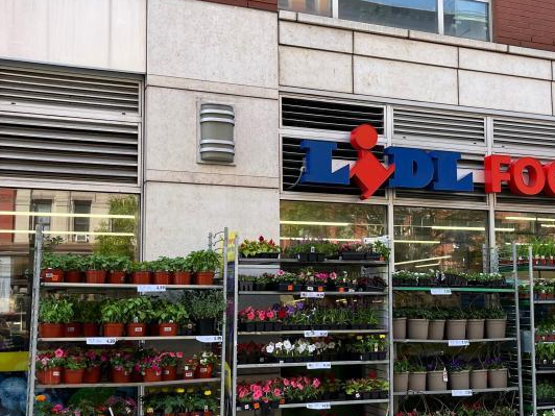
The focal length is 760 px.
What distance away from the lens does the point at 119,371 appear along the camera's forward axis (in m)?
6.95

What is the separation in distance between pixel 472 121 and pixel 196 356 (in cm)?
475

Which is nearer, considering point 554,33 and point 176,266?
point 176,266

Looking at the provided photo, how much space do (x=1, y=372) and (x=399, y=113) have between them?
537 centimetres

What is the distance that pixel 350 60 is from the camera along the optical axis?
921 centimetres

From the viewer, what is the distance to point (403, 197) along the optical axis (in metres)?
9.22

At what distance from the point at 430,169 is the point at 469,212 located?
38.8 inches

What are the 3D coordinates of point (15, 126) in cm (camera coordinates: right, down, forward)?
(-265, -82, 793)

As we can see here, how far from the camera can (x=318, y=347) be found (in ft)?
25.0

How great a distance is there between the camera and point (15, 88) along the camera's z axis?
315 inches

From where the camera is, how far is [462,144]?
9.58 m

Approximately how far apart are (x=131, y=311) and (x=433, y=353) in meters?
3.40

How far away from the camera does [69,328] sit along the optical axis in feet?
22.6

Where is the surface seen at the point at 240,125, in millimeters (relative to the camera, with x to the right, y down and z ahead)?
(-404, -915, 8525)

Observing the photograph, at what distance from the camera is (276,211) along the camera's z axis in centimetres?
854

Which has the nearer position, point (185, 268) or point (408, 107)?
point (185, 268)

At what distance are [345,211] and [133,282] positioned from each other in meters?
2.94

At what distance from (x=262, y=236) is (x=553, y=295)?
343cm

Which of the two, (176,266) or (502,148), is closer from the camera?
(176,266)

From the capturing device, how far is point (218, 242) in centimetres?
814

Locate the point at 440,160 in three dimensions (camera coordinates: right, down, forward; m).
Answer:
(1.99, -0.58, 9.12)
